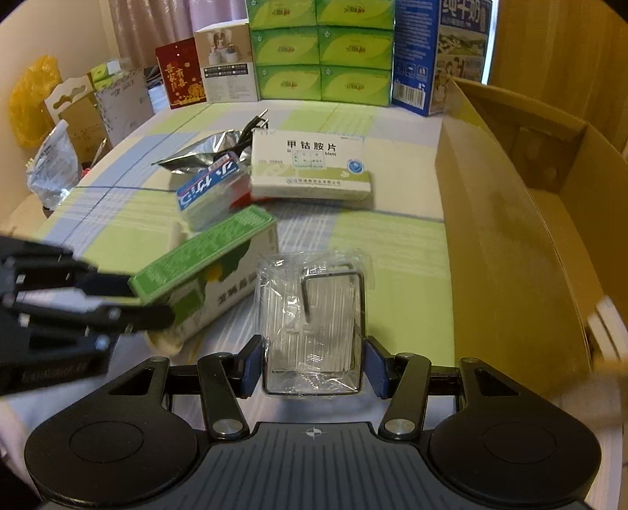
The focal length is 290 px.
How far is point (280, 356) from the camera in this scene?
0.14 meters

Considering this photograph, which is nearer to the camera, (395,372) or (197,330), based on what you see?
(395,372)

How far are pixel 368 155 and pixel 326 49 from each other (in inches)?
10.06

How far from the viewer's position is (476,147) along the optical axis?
177mm

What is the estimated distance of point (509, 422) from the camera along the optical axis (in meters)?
0.05

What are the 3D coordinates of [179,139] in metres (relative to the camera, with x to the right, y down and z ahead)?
(-0.242, -0.240, 0.457)

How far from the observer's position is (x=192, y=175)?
1.214 feet

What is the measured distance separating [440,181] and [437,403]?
0.26 meters

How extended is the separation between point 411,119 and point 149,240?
1.519 ft

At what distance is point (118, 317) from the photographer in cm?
13.2

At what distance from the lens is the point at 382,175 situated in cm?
34.3

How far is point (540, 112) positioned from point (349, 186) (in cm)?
27.0

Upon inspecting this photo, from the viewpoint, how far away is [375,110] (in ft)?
1.58

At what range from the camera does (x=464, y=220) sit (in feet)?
0.69

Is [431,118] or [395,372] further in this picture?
[431,118]

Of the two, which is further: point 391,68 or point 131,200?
point 391,68

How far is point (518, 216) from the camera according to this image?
114 mm

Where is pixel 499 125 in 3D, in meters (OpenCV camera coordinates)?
(0.231, -0.180, 0.276)

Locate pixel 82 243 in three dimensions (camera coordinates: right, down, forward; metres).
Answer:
(-0.307, -0.037, 0.303)

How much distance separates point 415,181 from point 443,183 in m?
0.04

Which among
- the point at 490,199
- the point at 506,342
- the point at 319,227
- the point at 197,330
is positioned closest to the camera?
the point at 506,342

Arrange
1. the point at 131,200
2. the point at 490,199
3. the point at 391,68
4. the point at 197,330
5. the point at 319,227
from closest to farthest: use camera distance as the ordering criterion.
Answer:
the point at 490,199
the point at 197,330
the point at 319,227
the point at 131,200
the point at 391,68

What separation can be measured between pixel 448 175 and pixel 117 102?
1.31m
